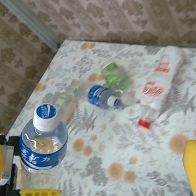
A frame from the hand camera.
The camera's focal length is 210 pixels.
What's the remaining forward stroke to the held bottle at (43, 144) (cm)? 13.6
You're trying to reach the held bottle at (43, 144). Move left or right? left
